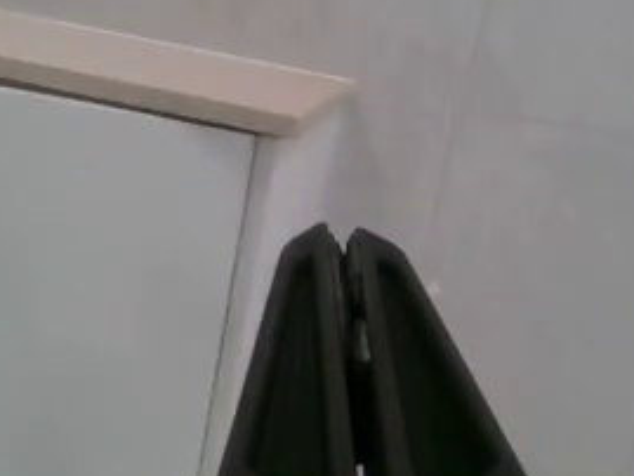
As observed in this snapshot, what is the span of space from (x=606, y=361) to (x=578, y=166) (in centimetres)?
34.4

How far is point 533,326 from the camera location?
1316mm

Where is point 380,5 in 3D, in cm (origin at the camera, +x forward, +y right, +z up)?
(120.9, 9.5, 35.7)

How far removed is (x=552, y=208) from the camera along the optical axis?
1257 millimetres

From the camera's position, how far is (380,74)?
4.058 feet

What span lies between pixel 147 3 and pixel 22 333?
719 millimetres

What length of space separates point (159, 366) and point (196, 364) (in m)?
0.04

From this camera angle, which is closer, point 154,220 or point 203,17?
point 154,220

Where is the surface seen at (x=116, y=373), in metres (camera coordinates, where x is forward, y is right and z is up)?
(0.709, -0.190, -0.129)

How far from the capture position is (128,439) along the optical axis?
72.6 cm

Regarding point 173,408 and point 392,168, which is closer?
point 173,408

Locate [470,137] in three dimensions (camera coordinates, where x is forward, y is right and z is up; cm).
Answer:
(124.4, 24.1, 15.7)

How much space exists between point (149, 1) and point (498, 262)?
2.356 ft

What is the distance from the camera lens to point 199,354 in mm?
691

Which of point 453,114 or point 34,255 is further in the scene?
point 453,114

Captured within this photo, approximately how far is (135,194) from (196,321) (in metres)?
0.12

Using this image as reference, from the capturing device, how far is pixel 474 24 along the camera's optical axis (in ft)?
3.93

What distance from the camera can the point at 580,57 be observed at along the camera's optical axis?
46.93 inches

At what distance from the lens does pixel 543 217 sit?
4.147 feet

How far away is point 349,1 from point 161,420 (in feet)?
2.50

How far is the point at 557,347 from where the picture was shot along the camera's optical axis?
1.32 meters
